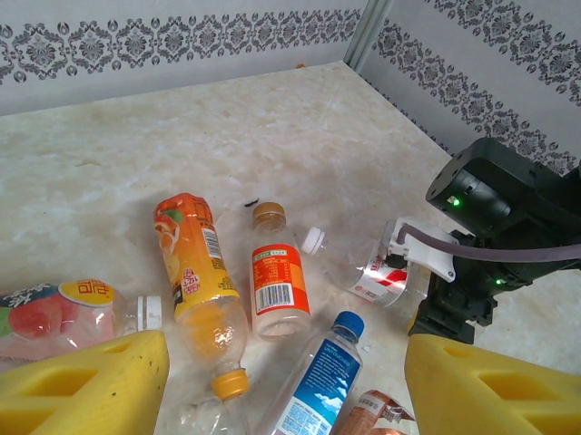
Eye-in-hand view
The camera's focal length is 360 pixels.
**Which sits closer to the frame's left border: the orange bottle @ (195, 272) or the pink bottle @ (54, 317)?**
The pink bottle.

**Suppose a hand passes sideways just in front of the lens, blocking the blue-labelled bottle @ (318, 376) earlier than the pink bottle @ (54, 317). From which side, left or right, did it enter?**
Right.

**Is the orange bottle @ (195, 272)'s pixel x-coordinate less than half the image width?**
Yes.

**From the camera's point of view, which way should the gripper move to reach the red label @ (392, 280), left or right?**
Right.

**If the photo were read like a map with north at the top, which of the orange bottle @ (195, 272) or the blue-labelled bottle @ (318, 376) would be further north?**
The orange bottle.

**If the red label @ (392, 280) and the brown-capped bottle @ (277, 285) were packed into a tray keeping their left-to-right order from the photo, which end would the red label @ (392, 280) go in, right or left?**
Right.

